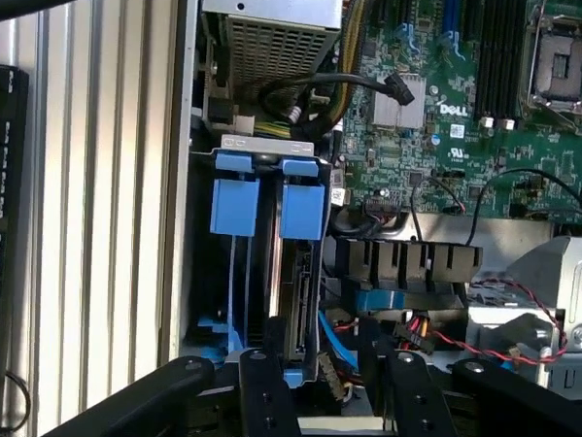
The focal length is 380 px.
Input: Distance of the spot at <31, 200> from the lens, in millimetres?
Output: It's 322 mm away.
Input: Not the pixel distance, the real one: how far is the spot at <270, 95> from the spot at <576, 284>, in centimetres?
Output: Around 26.1 cm, point to point.
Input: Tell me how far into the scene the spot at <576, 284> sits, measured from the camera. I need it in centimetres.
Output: 27.6 cm.
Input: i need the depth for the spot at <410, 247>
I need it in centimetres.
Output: 26.4 cm, roughly.
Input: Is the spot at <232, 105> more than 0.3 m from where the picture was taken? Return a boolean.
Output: false
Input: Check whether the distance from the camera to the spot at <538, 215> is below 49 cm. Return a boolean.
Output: true
